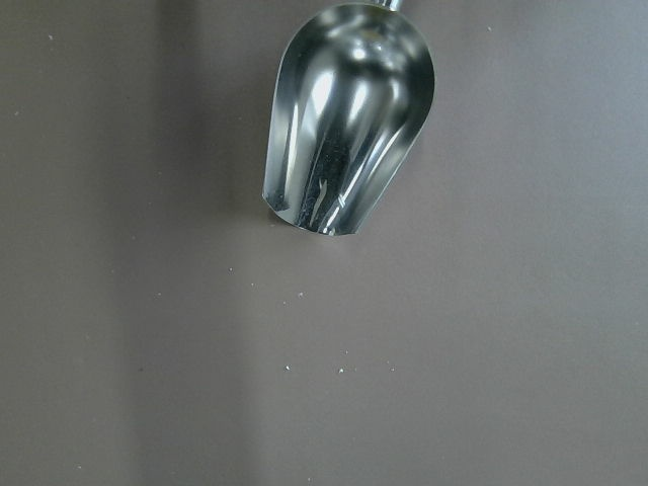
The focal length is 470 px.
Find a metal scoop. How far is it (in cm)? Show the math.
Location: (354, 91)
Edges: (274, 105), (421, 125)
Size in pixels = sqrt((421 - 274)^2 + (125 - 105)^2) = 148 px
Actual size: about 9.3 cm
Depth = focal length * actual size / size in pixels = 470 * 9.3 / 148 = 29.5 cm
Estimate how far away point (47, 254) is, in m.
0.331
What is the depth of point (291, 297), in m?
0.337
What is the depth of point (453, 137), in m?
0.328
